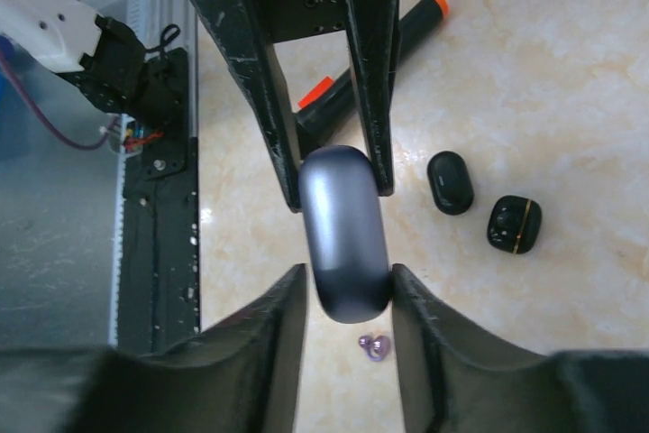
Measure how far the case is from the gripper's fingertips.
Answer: The gap between the jaw tips and the case is about 3.4 cm.
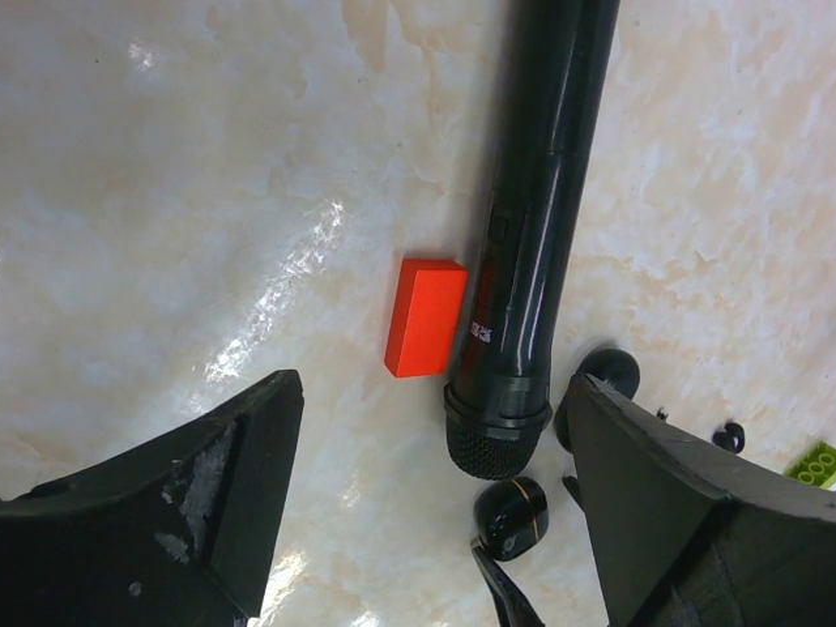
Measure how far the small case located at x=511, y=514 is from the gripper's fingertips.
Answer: The gap between the jaw tips and the small case is about 20.2 cm.
